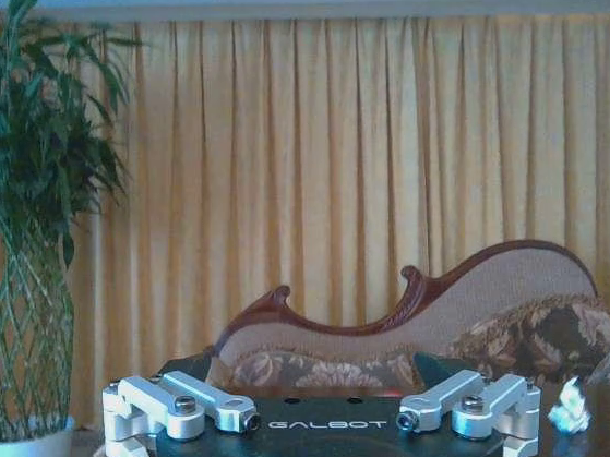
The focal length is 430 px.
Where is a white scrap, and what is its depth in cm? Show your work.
Location: (570, 408)
Endpoints: (549, 412), (584, 402)
Size in pixels = sqrt((584 - 549)**2 + (412 - 402)**2) = 36 px
Real size ~ 4.2 cm
Depth = focal length * real size / size in pixels = 430 * 4.2 / 36 = 50.2 cm
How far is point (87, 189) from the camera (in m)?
1.910
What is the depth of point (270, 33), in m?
2.376
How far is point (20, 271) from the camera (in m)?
1.668
